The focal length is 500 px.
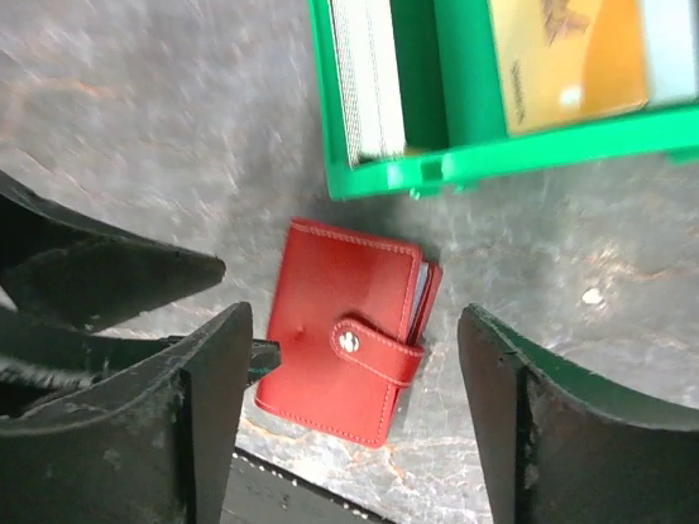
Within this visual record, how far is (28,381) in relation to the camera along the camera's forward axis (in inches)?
4.50

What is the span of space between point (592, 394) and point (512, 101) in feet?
0.542

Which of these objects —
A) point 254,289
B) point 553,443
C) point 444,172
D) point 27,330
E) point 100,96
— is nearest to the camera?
point 553,443

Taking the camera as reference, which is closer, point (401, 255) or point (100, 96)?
point (401, 255)

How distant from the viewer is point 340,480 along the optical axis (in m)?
0.277

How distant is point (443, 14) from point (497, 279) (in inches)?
4.98

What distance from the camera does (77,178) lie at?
314 millimetres

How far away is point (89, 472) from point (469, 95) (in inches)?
8.43

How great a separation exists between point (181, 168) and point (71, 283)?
11.6 cm

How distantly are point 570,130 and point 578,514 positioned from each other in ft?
0.363

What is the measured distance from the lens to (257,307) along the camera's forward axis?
0.281 metres

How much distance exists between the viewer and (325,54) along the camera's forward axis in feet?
0.694

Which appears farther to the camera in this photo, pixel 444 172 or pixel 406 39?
pixel 406 39

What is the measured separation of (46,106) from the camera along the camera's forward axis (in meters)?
0.316

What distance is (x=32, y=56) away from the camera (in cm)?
31.5

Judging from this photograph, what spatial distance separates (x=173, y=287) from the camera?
219mm

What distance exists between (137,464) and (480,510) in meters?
0.224

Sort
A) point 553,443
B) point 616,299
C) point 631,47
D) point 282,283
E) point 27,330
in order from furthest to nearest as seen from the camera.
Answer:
point 282,283, point 616,299, point 631,47, point 27,330, point 553,443

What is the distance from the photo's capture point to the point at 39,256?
0.579 ft

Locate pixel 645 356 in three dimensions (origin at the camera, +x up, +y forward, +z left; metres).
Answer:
(-0.042, 0.216, -0.132)

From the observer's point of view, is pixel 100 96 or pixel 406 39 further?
pixel 100 96

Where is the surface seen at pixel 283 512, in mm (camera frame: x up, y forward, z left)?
(-147, 292, 39)

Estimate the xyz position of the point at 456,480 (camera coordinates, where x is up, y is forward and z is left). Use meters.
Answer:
(-0.112, 0.253, -0.055)
